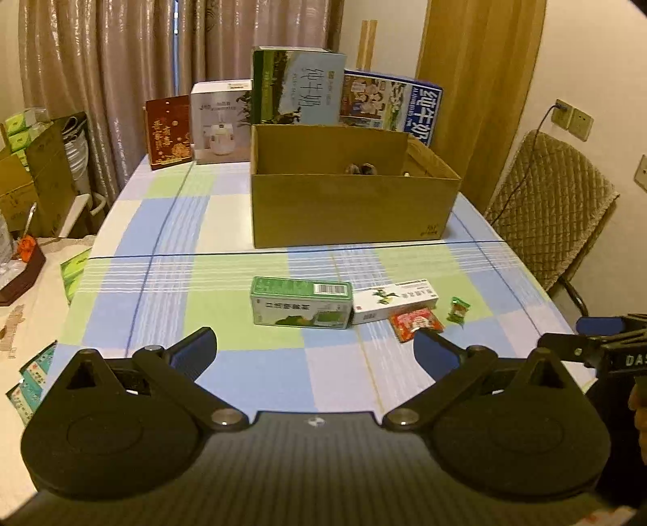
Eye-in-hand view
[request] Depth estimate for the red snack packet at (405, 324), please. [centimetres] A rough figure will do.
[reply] 38 cm
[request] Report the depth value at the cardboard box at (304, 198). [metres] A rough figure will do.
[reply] 0.42 m
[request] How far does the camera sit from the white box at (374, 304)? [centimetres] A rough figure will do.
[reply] 38 cm
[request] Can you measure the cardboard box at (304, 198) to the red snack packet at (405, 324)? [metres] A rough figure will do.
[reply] 0.22 m
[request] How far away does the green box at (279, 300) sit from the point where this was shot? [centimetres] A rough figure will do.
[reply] 34 cm
